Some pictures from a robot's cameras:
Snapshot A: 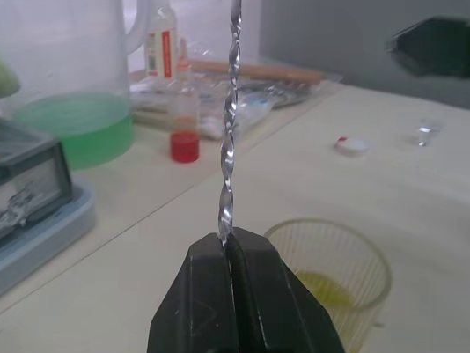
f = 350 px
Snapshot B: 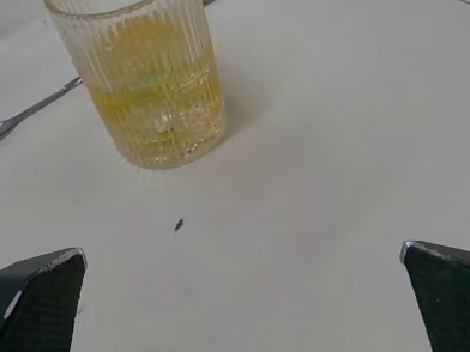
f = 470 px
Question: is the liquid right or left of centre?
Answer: Left.

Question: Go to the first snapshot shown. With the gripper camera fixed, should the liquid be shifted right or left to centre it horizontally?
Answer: Right.

